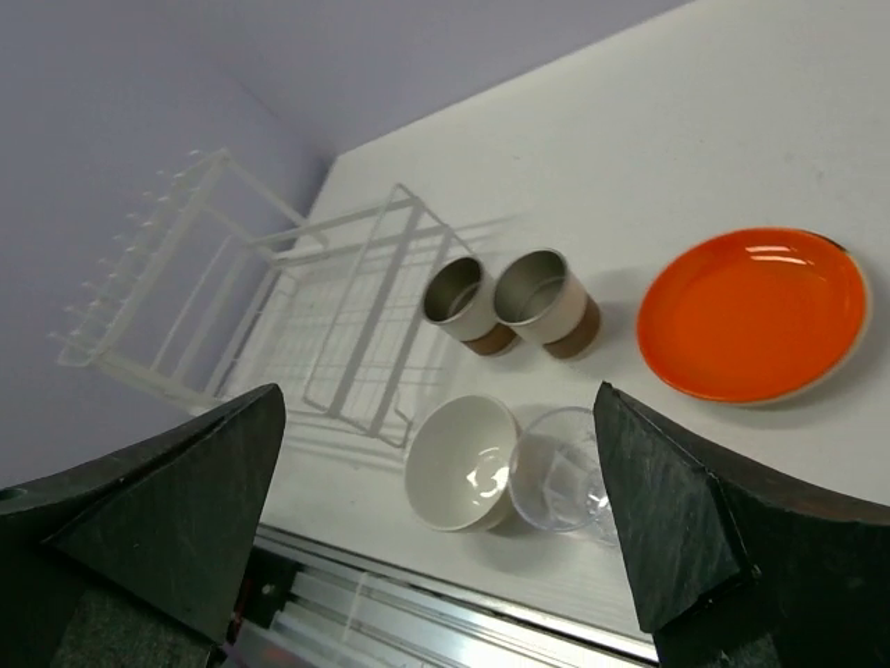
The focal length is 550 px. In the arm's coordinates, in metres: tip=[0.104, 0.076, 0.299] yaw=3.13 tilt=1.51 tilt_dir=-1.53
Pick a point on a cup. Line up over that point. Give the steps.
Cup: at (538, 292)
Where the gripper would land: (741, 580)
Error right in the picture ≈ -0.097 m
Error up in the picture ≈ 0.248 m
Picture right, in the arm's axes = (cos(yaw), sin(yaw)) = (cos(3.13), sin(3.13)) = (-1.000, 0.012)
Picture up, in the arm's axes = (-sin(yaw), cos(yaw)) = (-0.012, -1.000)
Move = error right * picture right + error up * picture up = -0.097 * (-1.000, 0.012) + 0.248 * (-0.012, -1.000) = (0.094, -0.249) m
New position = tip + move = (0.104, 0.076) + (0.094, -0.249) = (0.198, -0.173) m
Distance to move = sqrt(0.094^2 + (-0.249)^2) = 0.266 m
Already lined up (within 0.02 m)? 0.266 >= 0.02, so no
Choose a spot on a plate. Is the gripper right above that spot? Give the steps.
Plate: at (758, 309)
Where the gripper would land: (741, 580)
Error right in the picture ≈ 0.064 m
Error up in the picture ≈ 0.180 m
Picture right, in the arm's axes = (cos(yaw), sin(yaw)) = (cos(3.13), sin(3.13)) = (-1.000, 0.012)
Picture up, in the arm's axes = (-sin(yaw), cos(yaw)) = (-0.012, -1.000)
Move = error right * picture right + error up * picture up = 0.064 * (-1.000, 0.012) + 0.180 * (-0.012, -1.000) = (-0.066, -0.179) m
New position = tip + move = (0.104, 0.076) + (-0.066, -0.179) = (0.038, -0.103) m
Distance to move = sqrt((-0.066)^2 + (-0.179)^2) = 0.191 m
Lined up (within 0.02 m)? 0.191 >= 0.02, so no
